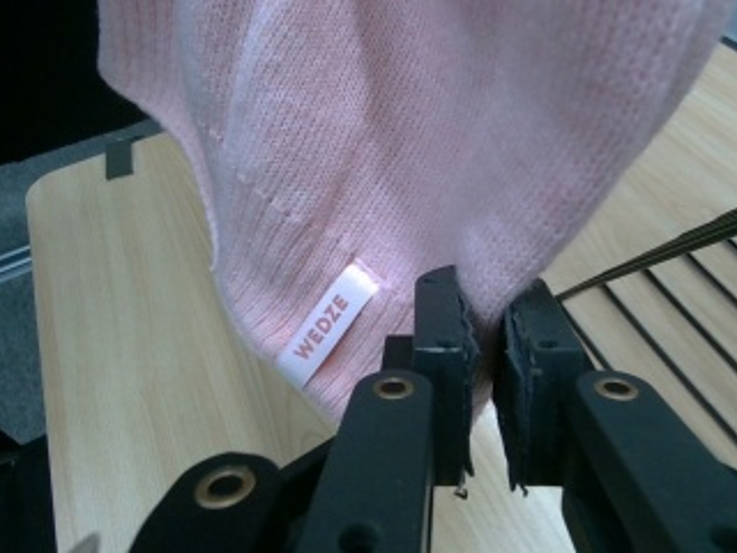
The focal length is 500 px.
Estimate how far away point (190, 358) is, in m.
0.299
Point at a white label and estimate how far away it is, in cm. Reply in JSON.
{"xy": [328, 323], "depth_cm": 15.2}
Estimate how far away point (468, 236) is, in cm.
9.7
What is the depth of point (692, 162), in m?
0.375
